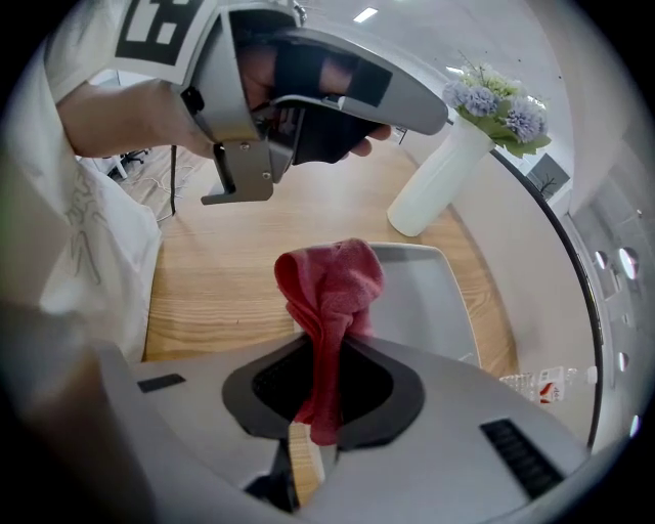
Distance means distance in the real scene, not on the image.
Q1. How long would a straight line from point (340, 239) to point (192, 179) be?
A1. 36.6 centimeters

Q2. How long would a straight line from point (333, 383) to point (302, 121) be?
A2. 18.2 centimeters

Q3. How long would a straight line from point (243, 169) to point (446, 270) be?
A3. 24.8 centimeters

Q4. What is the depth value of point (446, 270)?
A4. 18.1 centimeters

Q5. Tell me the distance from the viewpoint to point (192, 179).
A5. 26.6 centimeters

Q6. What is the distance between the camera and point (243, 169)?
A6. 8.4 centimeters

